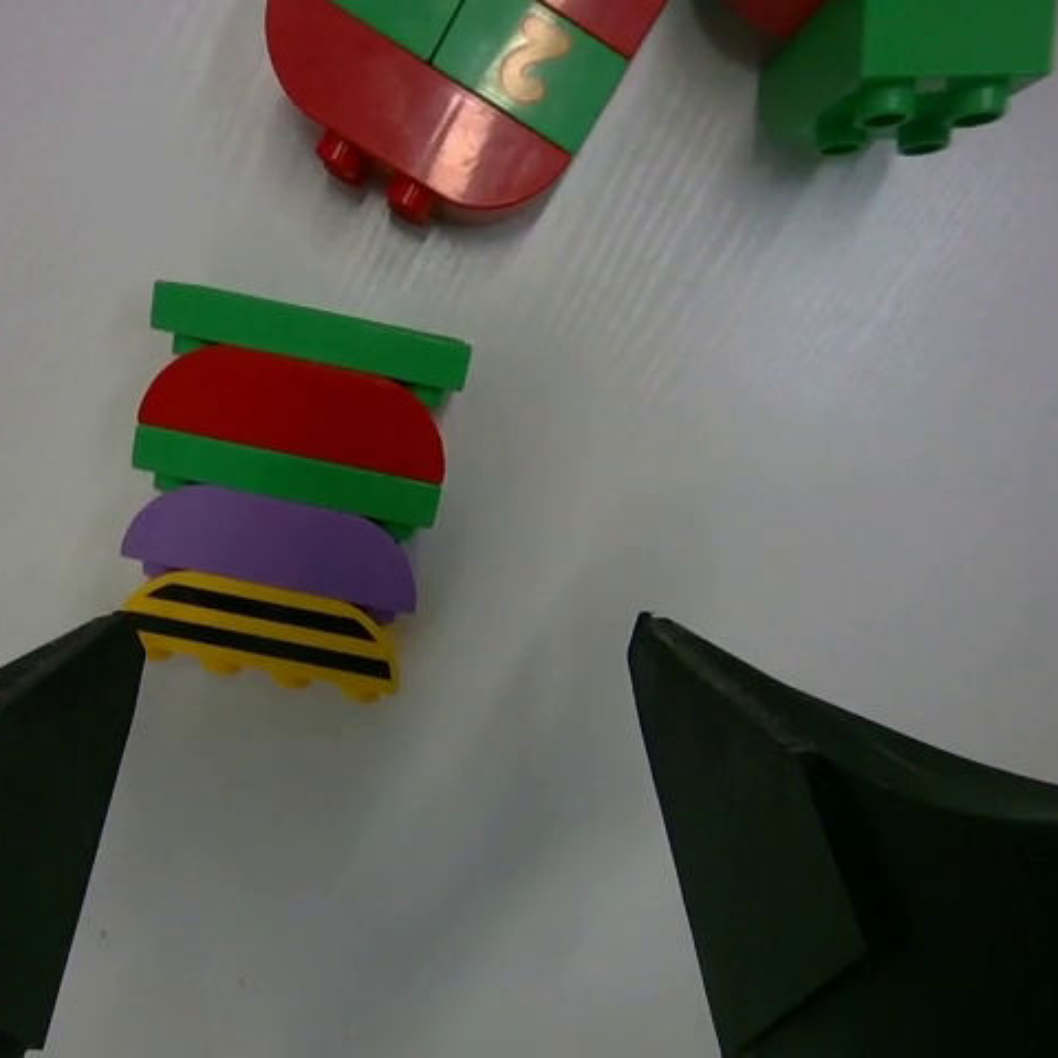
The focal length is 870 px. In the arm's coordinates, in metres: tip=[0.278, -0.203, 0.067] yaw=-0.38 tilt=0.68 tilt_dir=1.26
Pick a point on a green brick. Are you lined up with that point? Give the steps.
Green brick: at (909, 71)
Going straight down, the gripper lands at: (396, 587)
Gap right in the picture ≈ 0.088 m
Gap up in the picture ≈ 0.093 m
Picture right, in the arm's axes = (cos(yaw), sin(yaw)) = (cos(-0.38), sin(-0.38)) = (0.929, -0.371)
Picture up, in the arm's axes = (-sin(yaw), cos(yaw)) = (0.371, 0.929)
Move = gap right · picture right + gap up · picture up = 0.088 · (0.929, -0.371) + 0.093 · (0.371, 0.929) = (0.116, 0.054) m
Goal = tip + move = (0.278, -0.203) + (0.116, 0.054) = (0.394, -0.149) m
Length of the move = √(0.116² + 0.054²) = 0.128 m
Lined up (within 0.02 m)? 0.128 ≥ 0.02, so no
